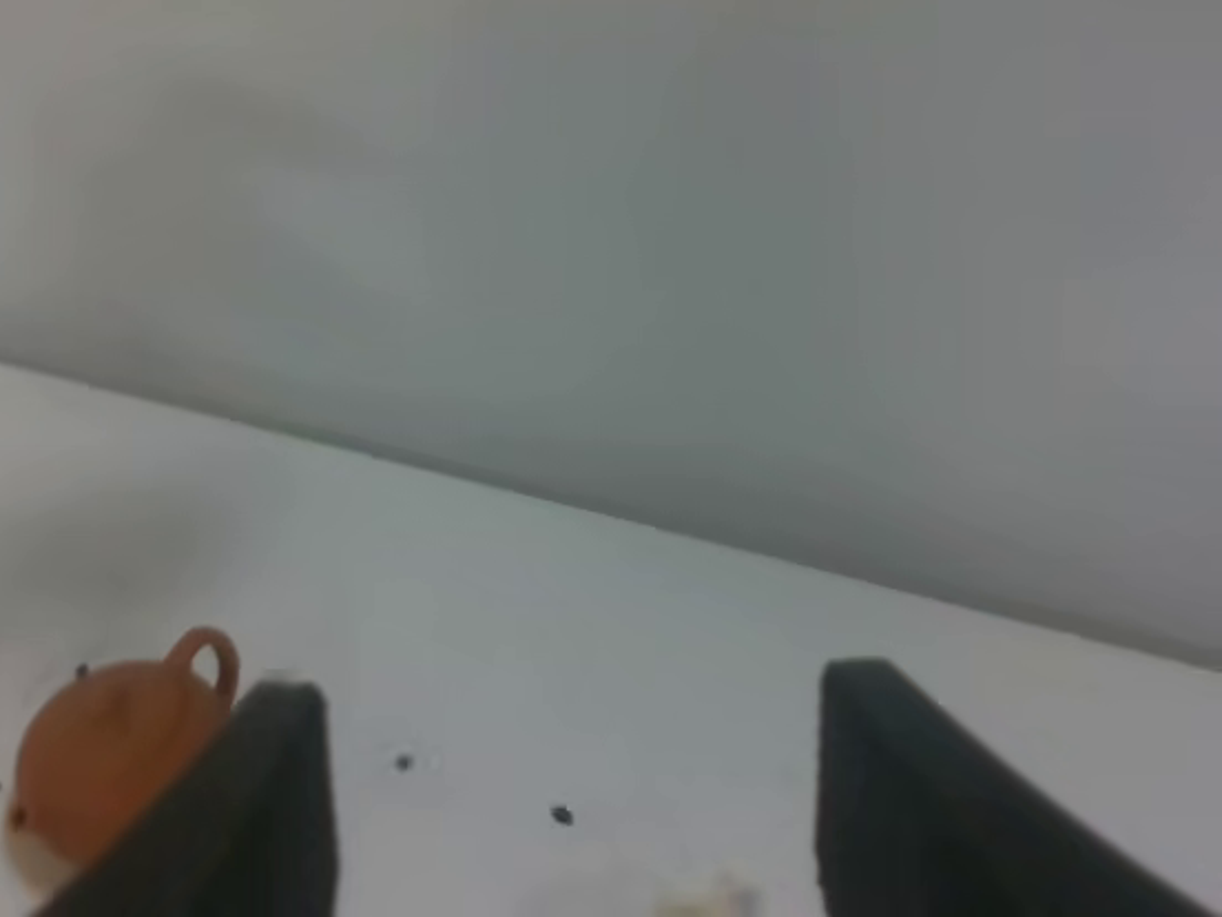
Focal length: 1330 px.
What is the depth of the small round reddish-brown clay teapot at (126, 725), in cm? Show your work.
Actual span: about 12.0 cm
Edges: (24, 828), (220, 632)
Apparent span = sqrt((220 - 24)^2 + (828 - 632)^2) = 277 px
Distance from the camera = focal length * actual span / apparent span = 1330 * 12.0 / 277 = 57.6 cm
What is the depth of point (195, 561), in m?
0.731
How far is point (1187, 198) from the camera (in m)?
0.570
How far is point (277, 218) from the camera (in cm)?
76.9
